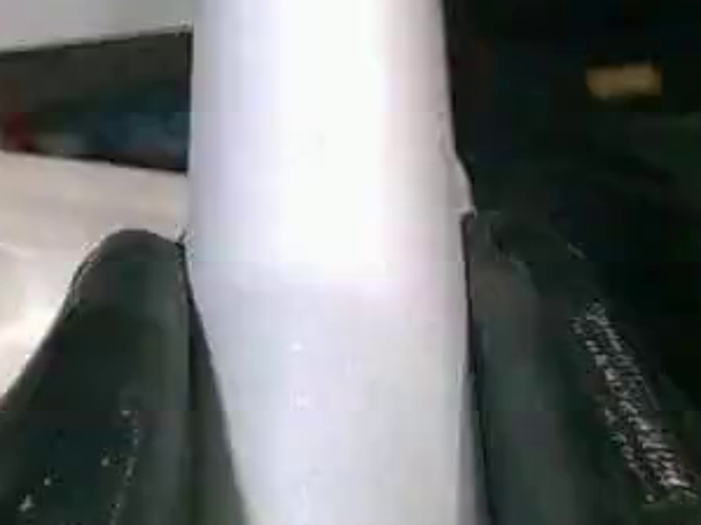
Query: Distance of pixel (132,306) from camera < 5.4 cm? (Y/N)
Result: N
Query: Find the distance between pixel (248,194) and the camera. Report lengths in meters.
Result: roughly 0.105 m
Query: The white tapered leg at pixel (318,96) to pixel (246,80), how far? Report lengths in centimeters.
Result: roughly 0.9 cm
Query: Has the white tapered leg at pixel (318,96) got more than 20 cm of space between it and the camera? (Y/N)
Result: N
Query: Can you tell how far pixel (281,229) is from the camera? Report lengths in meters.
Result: roughly 0.102 m
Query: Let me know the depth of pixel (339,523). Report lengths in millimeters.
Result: roughly 91 mm
